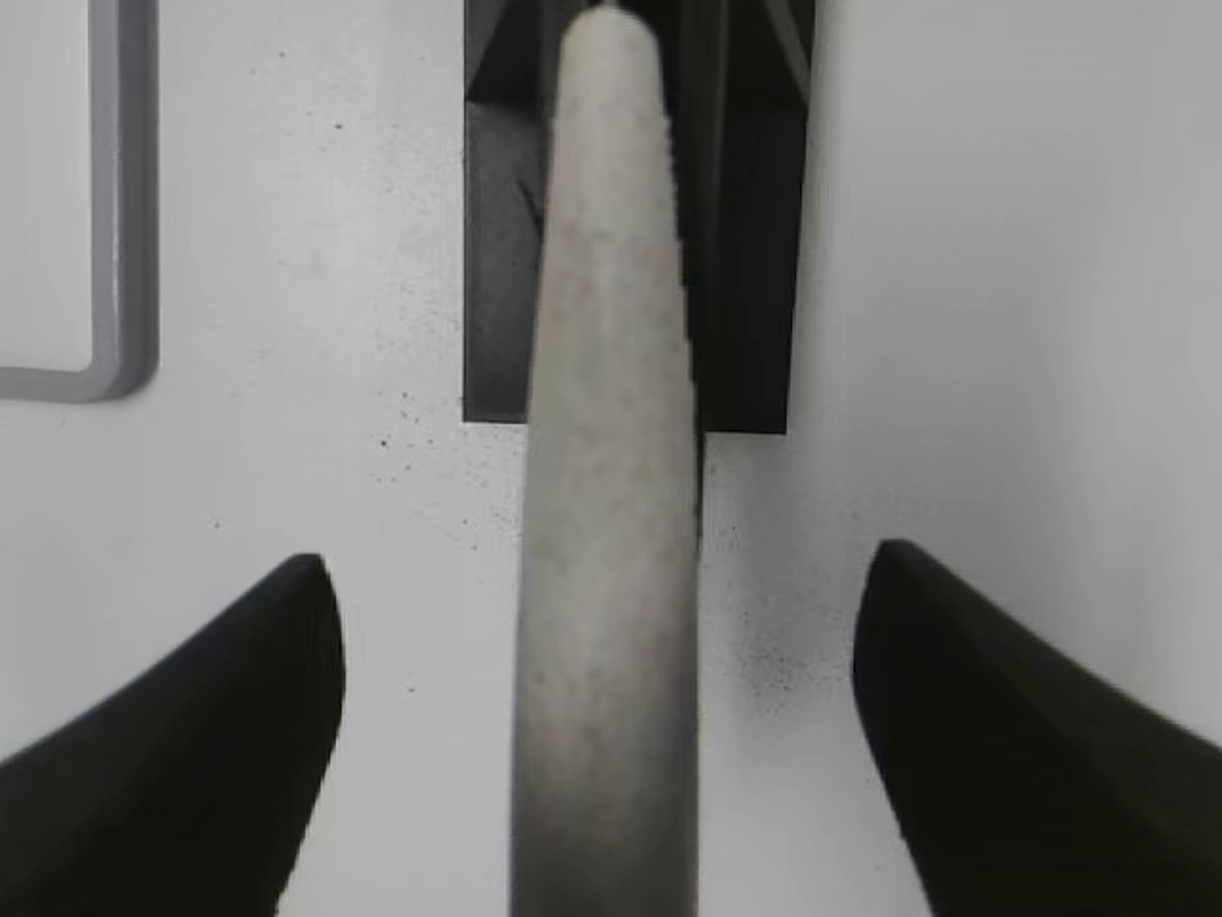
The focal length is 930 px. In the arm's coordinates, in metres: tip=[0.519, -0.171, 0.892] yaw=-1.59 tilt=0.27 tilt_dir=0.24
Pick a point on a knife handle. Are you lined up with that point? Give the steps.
Knife handle: at (604, 574)
Where the gripper would land: (606, 619)
Offset right in the image ≈ 0.002 m
Offset up in the image ≈ 0.016 m
Image right, in the arm's axes = (cos(yaw), sin(yaw)) = (cos(-1.59), sin(-1.59)) = (-0.019, -1.000)
Image up, in the arm's axes = (-sin(yaw), cos(yaw)) = (1.000, -0.019)
Move = offset right × image right + offset up × image up = 0.002 × (-0.019, -1.000) + 0.016 × (1.000, -0.019) = (0.016, -0.002) m
Goal = tip + move = (0.519, -0.171) + (0.016, -0.002) = (0.535, -0.173) m
Length of the move = √(0.016² + (-0.002)²) = 0.016 m
Lined up (within 0.02 m)? 0.016 < 0.02, so yes
